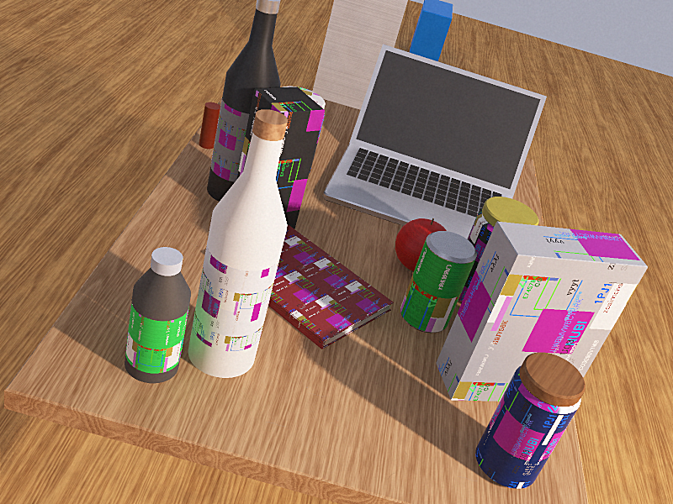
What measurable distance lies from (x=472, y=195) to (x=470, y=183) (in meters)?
0.045

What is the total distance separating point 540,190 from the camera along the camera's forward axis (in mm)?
3175

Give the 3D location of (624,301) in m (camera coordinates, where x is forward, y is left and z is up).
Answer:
(0.855, -0.322, -0.056)

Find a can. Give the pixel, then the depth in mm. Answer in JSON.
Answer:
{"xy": [437, 281], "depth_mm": 945}

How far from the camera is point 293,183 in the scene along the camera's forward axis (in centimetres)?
106.1

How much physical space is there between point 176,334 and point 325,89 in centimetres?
243.8

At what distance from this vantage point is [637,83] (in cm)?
476.2

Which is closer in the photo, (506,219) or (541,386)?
(541,386)

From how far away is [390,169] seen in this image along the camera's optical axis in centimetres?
132.1

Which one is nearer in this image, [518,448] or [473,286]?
[518,448]

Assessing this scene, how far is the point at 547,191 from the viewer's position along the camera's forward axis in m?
3.184

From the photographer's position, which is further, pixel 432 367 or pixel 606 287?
pixel 432 367

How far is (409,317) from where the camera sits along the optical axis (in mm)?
990

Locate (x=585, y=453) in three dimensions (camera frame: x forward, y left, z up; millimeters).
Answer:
(1965, -638, -517)

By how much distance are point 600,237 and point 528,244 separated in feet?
0.350

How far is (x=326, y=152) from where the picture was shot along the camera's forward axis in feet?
4.407

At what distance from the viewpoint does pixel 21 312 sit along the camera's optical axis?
1893 millimetres

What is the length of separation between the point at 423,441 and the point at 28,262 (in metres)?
1.531

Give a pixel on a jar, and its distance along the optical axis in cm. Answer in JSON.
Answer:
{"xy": [530, 419], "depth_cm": 75.3}
